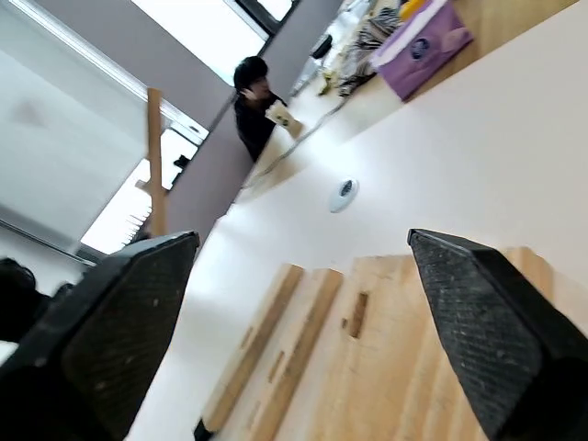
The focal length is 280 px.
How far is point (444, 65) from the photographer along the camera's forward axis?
1.346 ft

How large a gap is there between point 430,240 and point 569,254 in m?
0.14

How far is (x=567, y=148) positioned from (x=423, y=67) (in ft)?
0.91

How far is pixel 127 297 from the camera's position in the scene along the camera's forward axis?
2.43 inches

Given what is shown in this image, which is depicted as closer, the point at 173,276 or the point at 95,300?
the point at 95,300

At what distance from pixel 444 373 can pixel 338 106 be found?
69.3cm

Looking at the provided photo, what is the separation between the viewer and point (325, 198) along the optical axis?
45.7 cm

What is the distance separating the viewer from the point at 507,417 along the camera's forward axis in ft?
0.18

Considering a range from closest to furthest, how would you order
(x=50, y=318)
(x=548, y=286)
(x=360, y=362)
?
(x=50, y=318)
(x=548, y=286)
(x=360, y=362)

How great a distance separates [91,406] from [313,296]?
0.26 meters

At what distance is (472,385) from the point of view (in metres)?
0.07

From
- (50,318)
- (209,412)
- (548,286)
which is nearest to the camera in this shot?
(50,318)

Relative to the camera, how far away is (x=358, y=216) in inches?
13.97

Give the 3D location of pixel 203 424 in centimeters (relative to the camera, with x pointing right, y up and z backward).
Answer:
(-12.3, -24.7, -35.1)

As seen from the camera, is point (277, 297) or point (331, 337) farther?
point (277, 297)

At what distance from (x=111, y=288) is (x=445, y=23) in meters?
0.48

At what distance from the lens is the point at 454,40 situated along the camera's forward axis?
0.38 metres

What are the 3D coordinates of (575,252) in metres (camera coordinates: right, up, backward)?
(0.156, -0.014, -0.157)

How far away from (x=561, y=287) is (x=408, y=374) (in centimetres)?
9.8

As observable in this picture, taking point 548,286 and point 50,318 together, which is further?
point 548,286

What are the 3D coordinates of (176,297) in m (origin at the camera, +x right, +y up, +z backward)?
(-0.036, -0.021, -0.082)

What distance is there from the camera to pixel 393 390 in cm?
17.0

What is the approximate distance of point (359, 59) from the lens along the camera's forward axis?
0.68m
